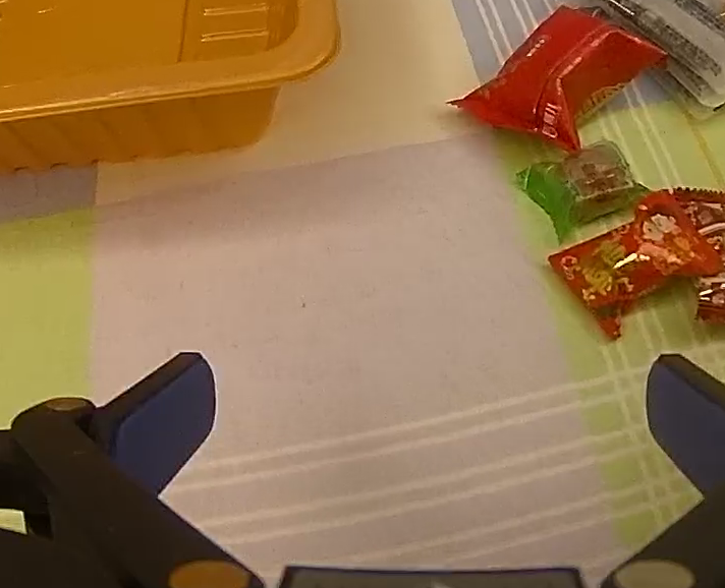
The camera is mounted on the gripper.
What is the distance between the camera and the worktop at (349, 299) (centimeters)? about 23.8 cm
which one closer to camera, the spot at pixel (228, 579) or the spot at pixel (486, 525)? the spot at pixel (228, 579)
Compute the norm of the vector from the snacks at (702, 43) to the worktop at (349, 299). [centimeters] about 16.4 cm
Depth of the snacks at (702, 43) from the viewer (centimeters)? about 25.6 cm
